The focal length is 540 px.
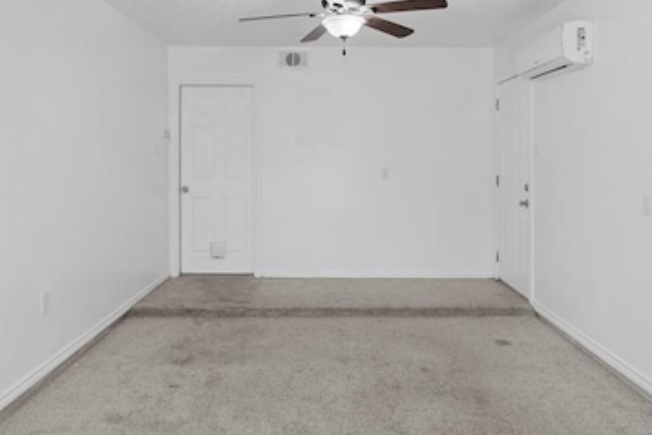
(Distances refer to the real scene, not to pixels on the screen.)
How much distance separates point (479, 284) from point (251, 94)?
2.94m

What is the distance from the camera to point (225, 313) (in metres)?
4.45

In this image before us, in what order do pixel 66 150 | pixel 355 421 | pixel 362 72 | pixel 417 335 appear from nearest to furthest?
1. pixel 355 421
2. pixel 66 150
3. pixel 417 335
4. pixel 362 72

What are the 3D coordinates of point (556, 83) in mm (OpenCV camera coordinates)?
(1688, -992, 3839)

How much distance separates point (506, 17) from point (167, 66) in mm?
3260

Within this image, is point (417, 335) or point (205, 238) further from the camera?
point (205, 238)

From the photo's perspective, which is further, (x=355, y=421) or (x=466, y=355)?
(x=466, y=355)

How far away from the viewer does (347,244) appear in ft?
18.1

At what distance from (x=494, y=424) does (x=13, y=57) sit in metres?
3.01

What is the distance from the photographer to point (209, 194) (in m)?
5.55

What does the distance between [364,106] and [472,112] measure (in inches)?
43.4

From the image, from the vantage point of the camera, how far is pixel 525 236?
461 centimetres

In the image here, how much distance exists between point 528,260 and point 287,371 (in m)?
2.34

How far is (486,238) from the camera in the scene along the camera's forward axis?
5511 mm

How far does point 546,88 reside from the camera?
4018 millimetres

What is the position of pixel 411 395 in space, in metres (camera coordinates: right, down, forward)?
(0.46, 0.94, 3.02)

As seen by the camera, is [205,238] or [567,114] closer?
[567,114]

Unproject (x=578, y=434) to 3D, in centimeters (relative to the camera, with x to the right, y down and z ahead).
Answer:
(117, 99, 261)

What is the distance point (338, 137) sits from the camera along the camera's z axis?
17.7ft

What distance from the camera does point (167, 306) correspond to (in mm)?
4498

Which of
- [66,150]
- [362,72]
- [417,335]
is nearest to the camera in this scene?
[66,150]

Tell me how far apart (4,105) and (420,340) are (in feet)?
9.71

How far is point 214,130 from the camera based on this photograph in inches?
215
